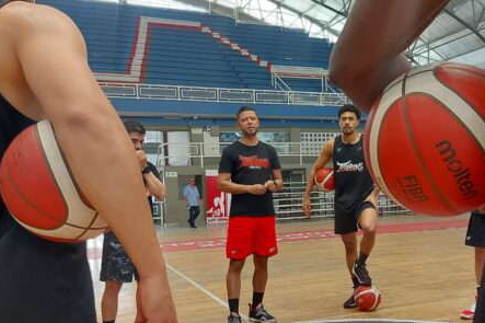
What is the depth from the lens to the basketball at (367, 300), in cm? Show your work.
Edge pixels: (354, 298), (381, 298)
Physical size parallel to the image plane ≈ 24.0 cm
Size in pixels = 381 − 354 = 27 px
Focal length ≈ 490 px
Distance from the camera = focal length × physical size ÷ size in pixels = 490 × 24.0 ÷ 27 = 435.6 cm
